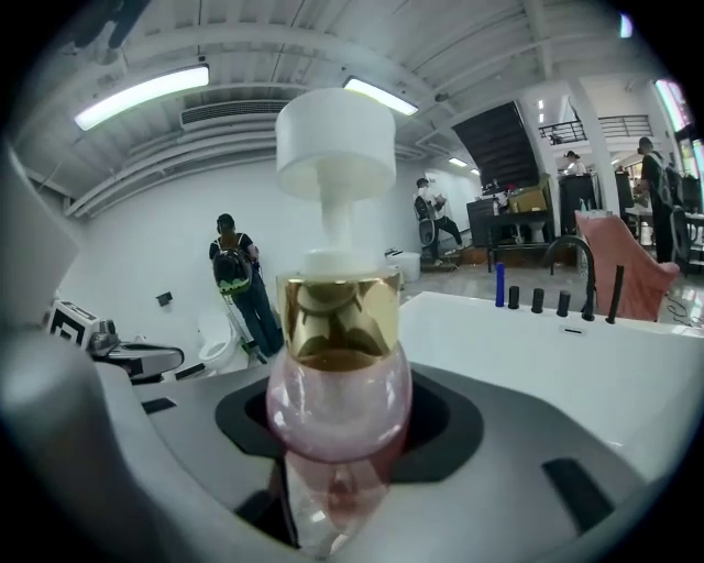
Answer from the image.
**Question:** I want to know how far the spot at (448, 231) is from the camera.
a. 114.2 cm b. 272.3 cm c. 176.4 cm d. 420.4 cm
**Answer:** b

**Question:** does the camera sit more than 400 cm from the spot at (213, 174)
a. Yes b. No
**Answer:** b

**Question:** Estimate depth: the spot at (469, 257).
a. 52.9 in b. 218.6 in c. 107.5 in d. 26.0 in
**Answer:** c

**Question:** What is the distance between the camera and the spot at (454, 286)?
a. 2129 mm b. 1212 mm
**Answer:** a

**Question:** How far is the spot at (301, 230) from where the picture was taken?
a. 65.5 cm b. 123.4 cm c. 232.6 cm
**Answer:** c

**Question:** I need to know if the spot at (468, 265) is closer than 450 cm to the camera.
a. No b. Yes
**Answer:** b

